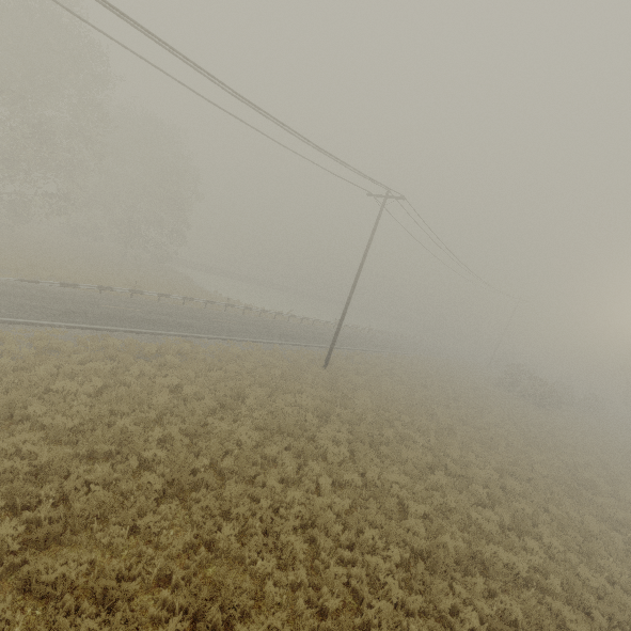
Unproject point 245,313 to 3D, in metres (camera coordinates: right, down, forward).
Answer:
(-6.81, -0.12, 33.08)

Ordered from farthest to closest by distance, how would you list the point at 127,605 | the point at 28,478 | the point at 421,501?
the point at 421,501
the point at 28,478
the point at 127,605

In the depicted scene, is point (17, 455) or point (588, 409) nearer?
point (17, 455)

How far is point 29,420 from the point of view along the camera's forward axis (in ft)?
30.3

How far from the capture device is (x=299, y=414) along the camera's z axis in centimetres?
1494

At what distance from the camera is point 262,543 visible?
293 inches

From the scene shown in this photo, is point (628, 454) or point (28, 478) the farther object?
point (628, 454)

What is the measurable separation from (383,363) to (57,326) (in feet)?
78.8

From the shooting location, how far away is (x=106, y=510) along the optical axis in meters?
7.05

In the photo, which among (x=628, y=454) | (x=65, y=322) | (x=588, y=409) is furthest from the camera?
(x=588, y=409)

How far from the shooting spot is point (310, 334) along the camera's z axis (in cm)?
3265

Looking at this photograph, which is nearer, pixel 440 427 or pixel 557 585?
pixel 557 585

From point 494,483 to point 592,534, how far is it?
3685 millimetres

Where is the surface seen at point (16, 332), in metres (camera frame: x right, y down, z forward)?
(-12.06, 0.72, 13.82)

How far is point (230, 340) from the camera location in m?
22.6

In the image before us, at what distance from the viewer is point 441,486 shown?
471 inches
